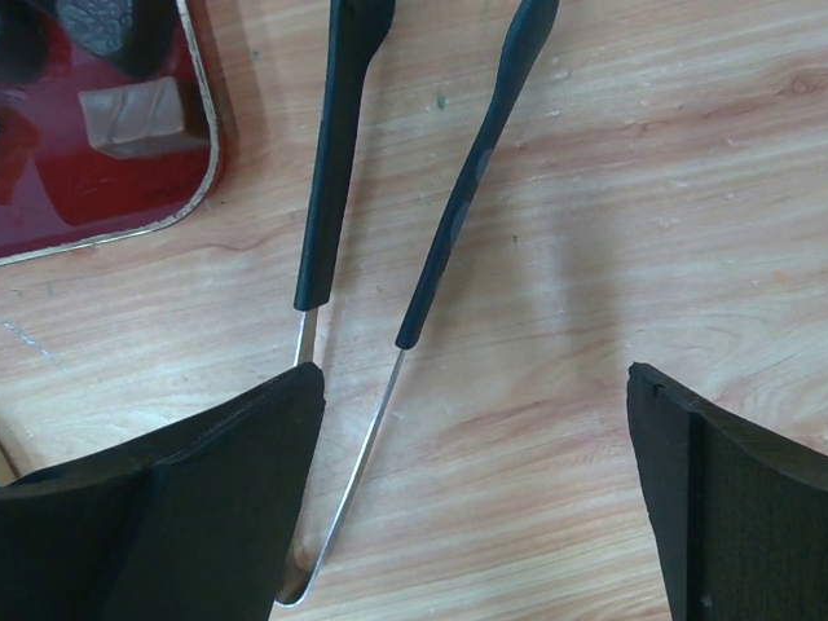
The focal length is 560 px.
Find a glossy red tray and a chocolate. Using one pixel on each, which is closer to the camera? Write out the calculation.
Glossy red tray: at (60, 199), depth ≈ 20.0 cm
Chocolate: at (144, 117), depth ≈ 17.9 cm
Compare the depths: 17.9 < 20.0
Closer to the camera: chocolate
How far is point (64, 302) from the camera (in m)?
0.207
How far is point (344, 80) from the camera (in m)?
0.170
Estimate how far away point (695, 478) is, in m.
0.100
